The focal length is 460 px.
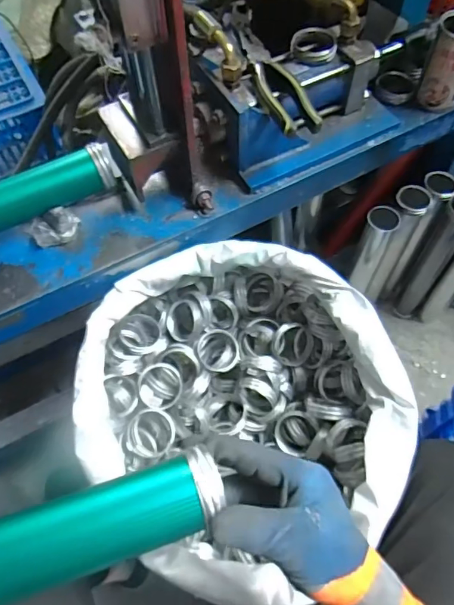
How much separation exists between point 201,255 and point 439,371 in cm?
65.6

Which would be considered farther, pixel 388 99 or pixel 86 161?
pixel 388 99

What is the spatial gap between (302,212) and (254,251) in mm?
355

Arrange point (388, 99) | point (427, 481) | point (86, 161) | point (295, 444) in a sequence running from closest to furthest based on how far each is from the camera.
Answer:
point (427, 481)
point (86, 161)
point (295, 444)
point (388, 99)

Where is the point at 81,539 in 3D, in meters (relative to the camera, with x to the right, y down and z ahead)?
(-0.092, 0.151, 0.295)

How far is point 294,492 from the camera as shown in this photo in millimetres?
322

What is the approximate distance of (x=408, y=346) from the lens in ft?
3.337

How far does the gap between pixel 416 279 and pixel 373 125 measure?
417mm

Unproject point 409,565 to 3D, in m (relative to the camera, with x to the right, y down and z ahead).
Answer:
(0.174, 0.252, 0.444)

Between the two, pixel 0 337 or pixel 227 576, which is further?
pixel 0 337

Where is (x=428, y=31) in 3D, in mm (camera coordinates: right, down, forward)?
(282, -380, 652)

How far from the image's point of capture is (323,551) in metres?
0.307

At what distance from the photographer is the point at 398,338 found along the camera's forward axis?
3.349 feet

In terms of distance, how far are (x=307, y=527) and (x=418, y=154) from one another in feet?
2.743

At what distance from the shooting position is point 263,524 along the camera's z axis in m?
0.299

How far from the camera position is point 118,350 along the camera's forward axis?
0.672 metres

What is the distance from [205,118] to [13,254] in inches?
11.26

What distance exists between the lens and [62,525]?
0.968 ft

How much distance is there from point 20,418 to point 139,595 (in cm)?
36.4

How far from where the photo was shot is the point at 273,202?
0.639 meters

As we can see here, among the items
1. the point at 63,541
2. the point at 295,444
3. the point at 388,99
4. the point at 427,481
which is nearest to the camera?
the point at 63,541

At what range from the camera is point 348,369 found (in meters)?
0.582

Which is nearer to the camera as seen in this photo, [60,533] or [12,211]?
[60,533]
